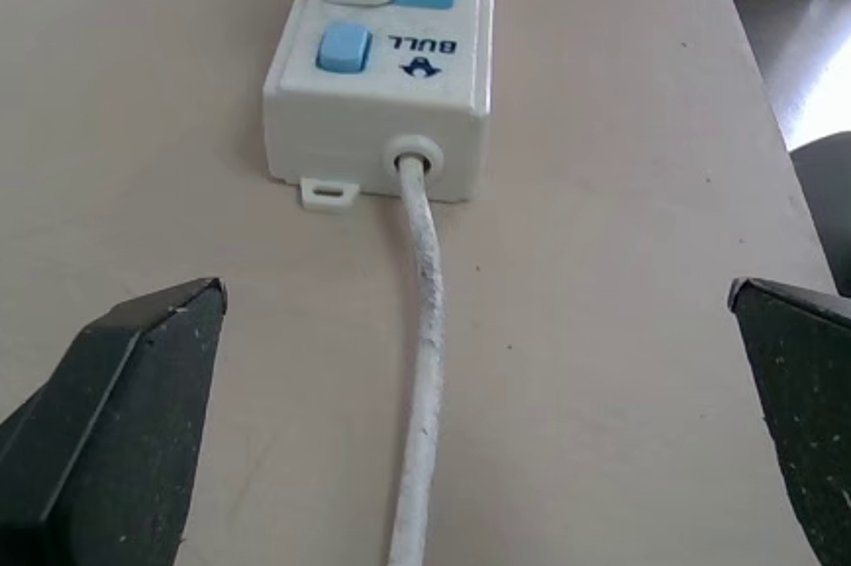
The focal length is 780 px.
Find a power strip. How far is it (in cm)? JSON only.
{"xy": [373, 85], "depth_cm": 19.0}
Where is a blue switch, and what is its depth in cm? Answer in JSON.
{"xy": [348, 40], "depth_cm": 19.6}
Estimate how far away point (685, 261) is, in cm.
20.5
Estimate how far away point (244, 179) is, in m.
0.212
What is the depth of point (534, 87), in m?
0.251
